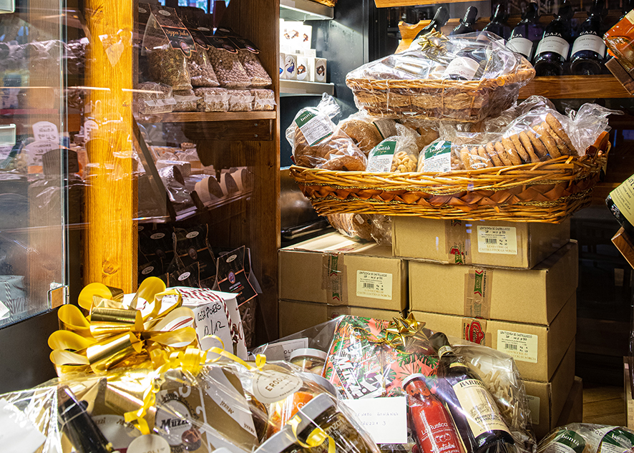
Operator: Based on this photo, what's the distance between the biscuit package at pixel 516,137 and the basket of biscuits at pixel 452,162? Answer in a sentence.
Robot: The Euclidean distance from the biscuit package at pixel 516,137 to the basket of biscuits at pixel 452,162 measures 0.14 m.
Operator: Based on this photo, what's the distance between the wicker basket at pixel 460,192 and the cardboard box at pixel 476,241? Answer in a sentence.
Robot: The Euclidean distance from the wicker basket at pixel 460,192 to the cardboard box at pixel 476,241 measures 0.14 m.
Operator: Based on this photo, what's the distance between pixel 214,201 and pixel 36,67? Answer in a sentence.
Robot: The Euclidean distance from pixel 214,201 to pixel 36,67 measures 0.71 m.
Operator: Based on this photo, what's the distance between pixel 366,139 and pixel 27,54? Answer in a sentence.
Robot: The Euclidean distance from pixel 366,139 to pixel 27,54 measures 0.86 m.
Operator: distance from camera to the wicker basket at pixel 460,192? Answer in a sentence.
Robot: Along the camera's viewing axis, the wicker basket at pixel 460,192 is 1.72 m out.
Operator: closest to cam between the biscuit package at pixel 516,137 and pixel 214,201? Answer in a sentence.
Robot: When the biscuit package at pixel 516,137 and pixel 214,201 are compared by distance to the camera, the closer is the biscuit package at pixel 516,137.
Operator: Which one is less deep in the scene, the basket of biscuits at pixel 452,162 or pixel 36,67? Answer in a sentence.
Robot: Comparing the basket of biscuits at pixel 452,162 with pixel 36,67, the nearer to the camera is pixel 36,67.
